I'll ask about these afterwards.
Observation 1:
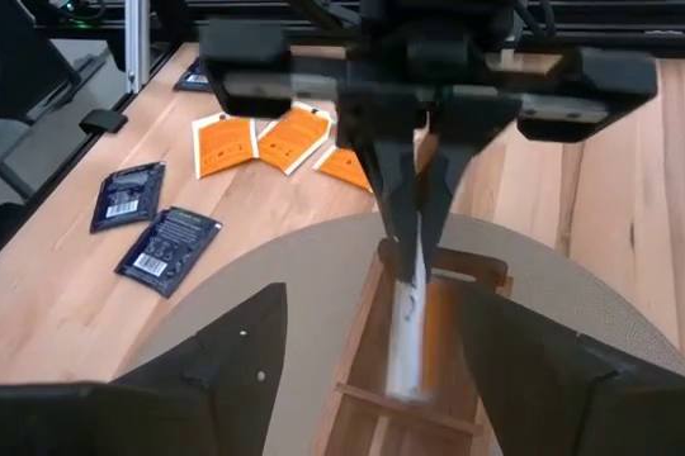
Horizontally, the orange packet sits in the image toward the left.
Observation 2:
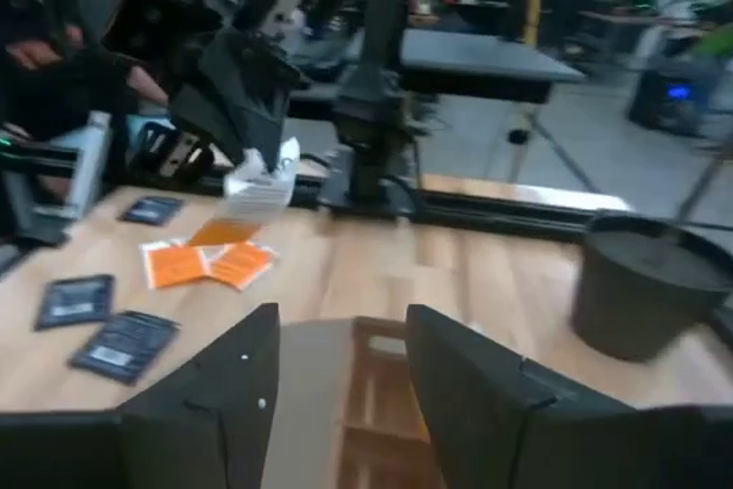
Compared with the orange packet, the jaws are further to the right in the image.
